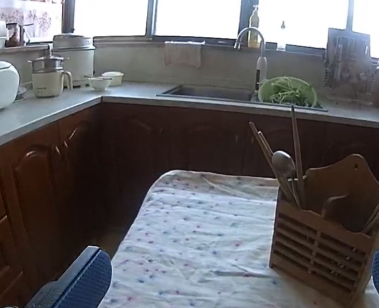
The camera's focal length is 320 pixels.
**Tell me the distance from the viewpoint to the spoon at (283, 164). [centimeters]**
38.8 centimeters

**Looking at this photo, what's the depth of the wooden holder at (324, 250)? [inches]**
14.4 inches

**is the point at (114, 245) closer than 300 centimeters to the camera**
yes

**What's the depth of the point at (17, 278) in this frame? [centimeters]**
96.7 centimeters

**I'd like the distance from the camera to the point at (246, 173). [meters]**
1.460 meters

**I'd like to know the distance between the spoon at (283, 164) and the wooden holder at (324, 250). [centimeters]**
12.3 centimeters

